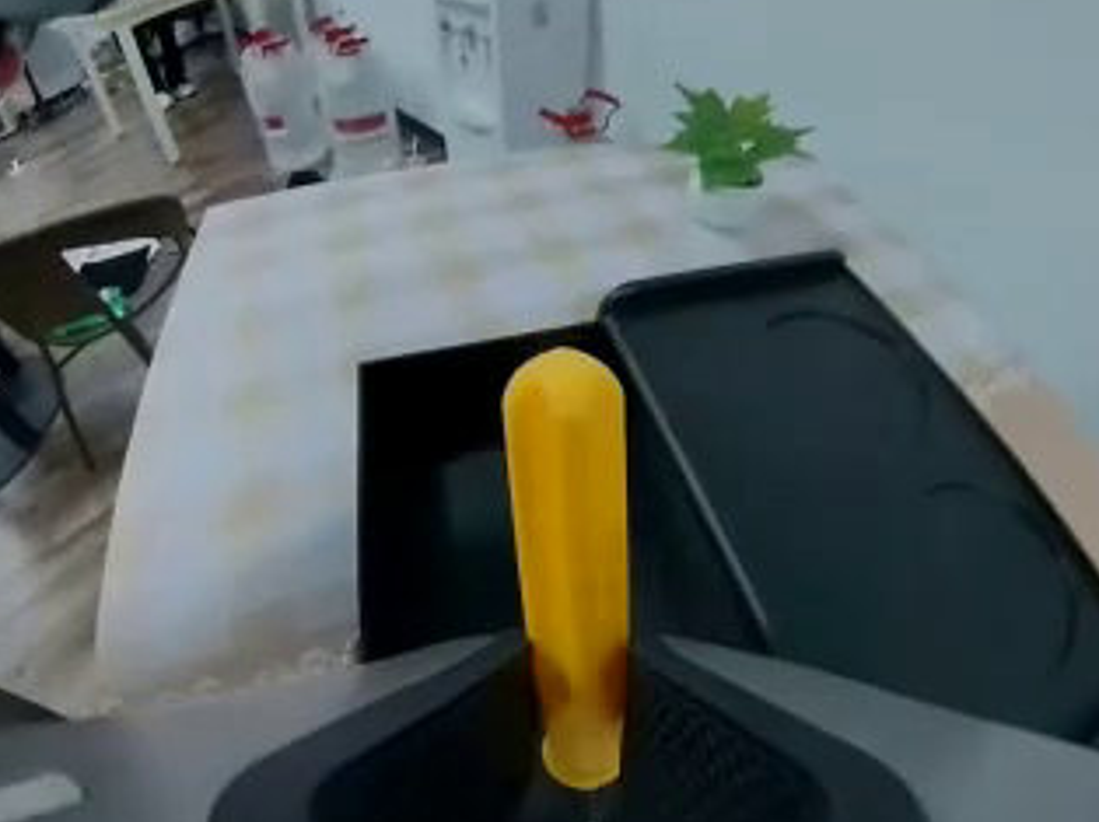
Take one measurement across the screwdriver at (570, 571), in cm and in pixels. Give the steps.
True span: about 2.1 cm
Endpoints: (519, 573), (628, 570)
Apparent span = sqrt((628 - 519)^2 + (573 - 570)^2) = 109 px
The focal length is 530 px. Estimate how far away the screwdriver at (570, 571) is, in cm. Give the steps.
Distance from the camera = focal length * true span / apparent span = 530 * 2.1 / 109 = 10.2 cm
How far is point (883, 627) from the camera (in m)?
0.151
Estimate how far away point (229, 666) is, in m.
0.183
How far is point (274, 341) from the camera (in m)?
0.305
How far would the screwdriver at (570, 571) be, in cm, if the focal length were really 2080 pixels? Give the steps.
Distance from the camera = focal length * true span / apparent span = 2080 * 2.1 / 109 = 40.1 cm
